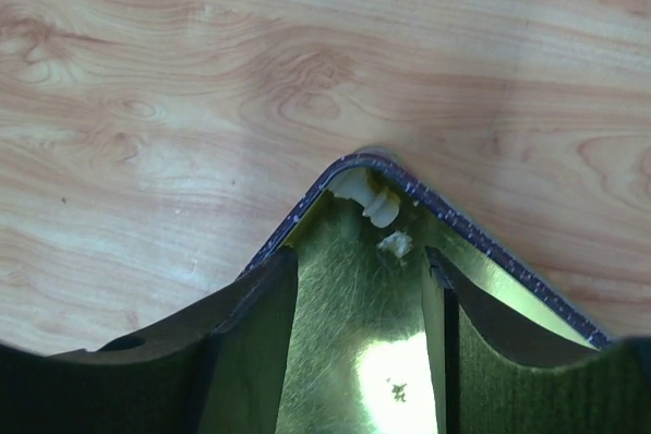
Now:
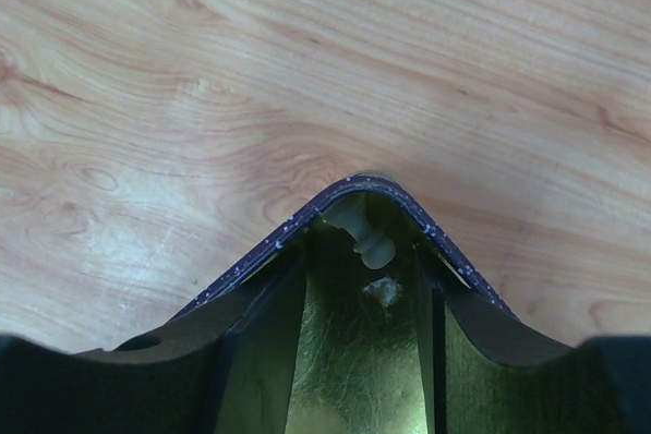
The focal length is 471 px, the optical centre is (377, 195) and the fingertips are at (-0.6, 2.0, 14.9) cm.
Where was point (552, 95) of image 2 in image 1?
out of view
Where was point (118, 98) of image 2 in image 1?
[141, 36]
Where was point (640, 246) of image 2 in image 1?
[615, 84]
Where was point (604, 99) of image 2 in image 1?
out of view
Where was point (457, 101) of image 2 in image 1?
out of view
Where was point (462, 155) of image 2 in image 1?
[441, 29]
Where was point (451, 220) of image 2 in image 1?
[440, 89]
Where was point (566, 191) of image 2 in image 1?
[539, 45]
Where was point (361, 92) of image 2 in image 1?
out of view
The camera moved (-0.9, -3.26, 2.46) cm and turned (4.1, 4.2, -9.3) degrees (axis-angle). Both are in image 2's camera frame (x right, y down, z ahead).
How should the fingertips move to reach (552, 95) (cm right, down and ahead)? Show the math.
In image 1: out of view, so can't triangulate
Estimated depth ≈ 15.6 cm
Right of the camera = (x - centre x) · depth / focal length = (552 - 377) · 15.6 / 471 = 5.8 cm
Down from the camera = (y - centre y) · depth / focal length = (95 - 195) · 15.6 / 471 = -3.3 cm
Offset = (right, down, depth) - fingertips = (5.8, -3.3, 15.6) - (-0.6, 2.0, 14.9) = (6.4, -5.3, 0.7) cm
Between the fingers? no
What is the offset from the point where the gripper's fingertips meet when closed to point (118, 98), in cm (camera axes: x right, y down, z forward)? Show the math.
In image 1: (141, 36)
Lens distortion: small
Without the rotation = (141, 36) rotated by (-4.1, -4.2, 9.3) degrees = (130, 28)
Shift in y = 28 - 98 = -70 px
Pixels from centre = 28 - 195 = -167 px
Depth = (focal length · move down - pixels from centre · move ahead) / shift = (471 · (-3.26) - (-167) · 2.46) / (-70) = (-1535.46 - (-410.82)) / (-70) = -1124.64 / (-70) = 16.1 cm
Right of the camera = (x - centre x) · depth / focal length = (118 - 377) · 16.1 / 471 = -8.9 cm
Down from the camera = (y - centre y) · depth / focal length = (98 - 195) · 16.1 / 471 = -3.3 cm
Offset = (right, down, depth) - fingertips = (-8.9, -3.3, 16.1) - (-0.6, 2.0, 14.9) = (-8.3, -5.3, 1.2) cm
Between the fingers? no
